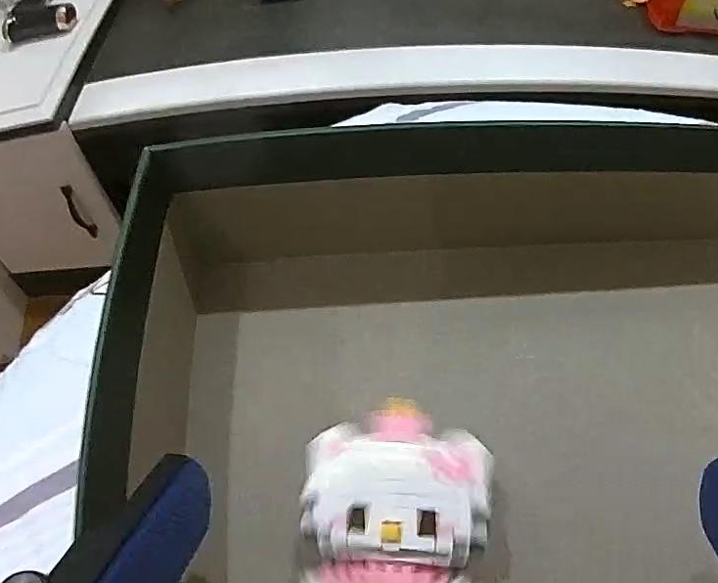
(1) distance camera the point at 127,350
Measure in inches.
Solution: From the lens, the point at 127,350 is about 5.4 in away.
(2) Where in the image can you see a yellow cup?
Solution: I can't spot any yellow cup.
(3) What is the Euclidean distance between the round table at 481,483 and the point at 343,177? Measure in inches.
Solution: There isn't a round table in this view.
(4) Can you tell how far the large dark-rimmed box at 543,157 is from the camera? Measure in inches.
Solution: The depth of the large dark-rimmed box at 543,157 is 6.3 in.
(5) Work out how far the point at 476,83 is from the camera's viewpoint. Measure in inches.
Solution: The distance between the lens and the point at 476,83 is 27.1 in.
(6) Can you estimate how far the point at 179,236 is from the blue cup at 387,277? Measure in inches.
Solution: The camera can't see the blue cup from here.
